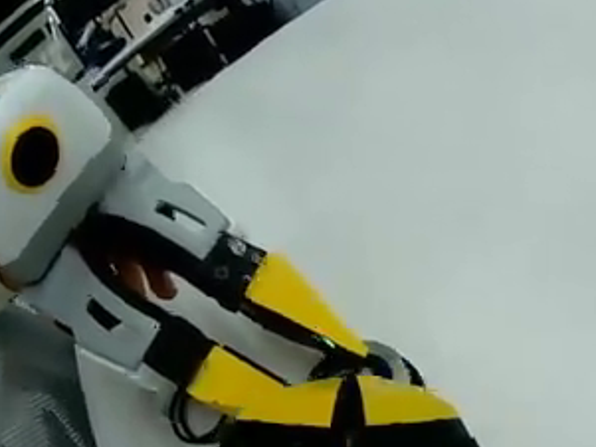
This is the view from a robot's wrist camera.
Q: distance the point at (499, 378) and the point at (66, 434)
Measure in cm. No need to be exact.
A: 26 centimeters
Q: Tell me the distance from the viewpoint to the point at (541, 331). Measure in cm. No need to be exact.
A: 13 centimeters
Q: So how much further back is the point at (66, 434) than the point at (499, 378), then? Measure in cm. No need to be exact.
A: 9 centimeters
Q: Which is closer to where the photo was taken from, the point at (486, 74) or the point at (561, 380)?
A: The point at (561, 380)
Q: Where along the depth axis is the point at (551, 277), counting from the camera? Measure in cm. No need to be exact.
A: 15 centimeters
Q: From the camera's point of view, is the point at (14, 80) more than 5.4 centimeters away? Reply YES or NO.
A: YES
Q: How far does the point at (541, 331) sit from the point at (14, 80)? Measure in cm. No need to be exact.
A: 22 centimeters
